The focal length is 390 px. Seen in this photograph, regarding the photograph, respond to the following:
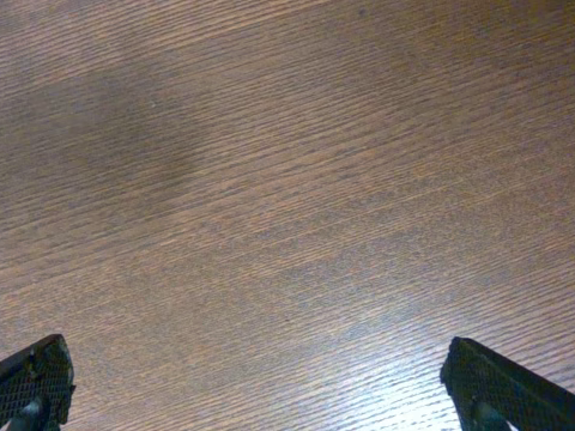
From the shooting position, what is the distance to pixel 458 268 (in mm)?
232

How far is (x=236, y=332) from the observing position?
211 mm

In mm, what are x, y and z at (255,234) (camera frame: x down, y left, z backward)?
(10, 18, -217)

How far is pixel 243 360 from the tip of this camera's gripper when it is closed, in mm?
125

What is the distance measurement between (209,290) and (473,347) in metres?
0.15

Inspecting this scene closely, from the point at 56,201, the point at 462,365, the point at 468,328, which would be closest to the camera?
the point at 462,365

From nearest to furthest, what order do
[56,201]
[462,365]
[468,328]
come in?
[462,365]
[56,201]
[468,328]

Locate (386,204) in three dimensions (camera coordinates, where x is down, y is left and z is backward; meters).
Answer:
(-0.007, -0.056, -0.229)

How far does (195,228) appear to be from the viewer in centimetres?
21.3

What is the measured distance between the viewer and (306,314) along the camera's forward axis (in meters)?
0.22

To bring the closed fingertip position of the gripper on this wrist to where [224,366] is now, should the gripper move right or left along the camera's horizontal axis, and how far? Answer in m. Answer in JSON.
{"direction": "left", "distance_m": 0.026}

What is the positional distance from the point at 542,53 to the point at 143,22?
0.24 metres

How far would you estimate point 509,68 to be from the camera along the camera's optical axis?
9.77 inches

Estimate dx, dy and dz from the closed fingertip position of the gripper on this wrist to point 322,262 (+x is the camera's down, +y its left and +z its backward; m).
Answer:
(-0.008, -0.027, -0.127)

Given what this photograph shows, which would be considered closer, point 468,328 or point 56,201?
point 56,201

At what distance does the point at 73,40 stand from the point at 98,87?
32mm

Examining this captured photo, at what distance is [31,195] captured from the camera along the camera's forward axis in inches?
7.93

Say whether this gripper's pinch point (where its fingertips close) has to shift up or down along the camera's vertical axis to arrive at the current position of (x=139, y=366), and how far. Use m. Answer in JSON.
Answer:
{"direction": "down", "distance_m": 0.047}

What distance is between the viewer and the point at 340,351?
0.716ft

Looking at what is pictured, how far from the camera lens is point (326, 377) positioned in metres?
0.22

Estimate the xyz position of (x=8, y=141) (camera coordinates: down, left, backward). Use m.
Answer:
(-0.041, 0.154, -0.202)

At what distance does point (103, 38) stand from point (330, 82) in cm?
13.4

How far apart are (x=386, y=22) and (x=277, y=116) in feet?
0.30

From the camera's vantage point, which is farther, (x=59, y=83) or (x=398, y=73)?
(x=398, y=73)

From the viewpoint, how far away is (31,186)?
20.2cm

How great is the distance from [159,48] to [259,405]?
20.8cm

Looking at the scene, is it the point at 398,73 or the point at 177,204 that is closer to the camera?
the point at 177,204
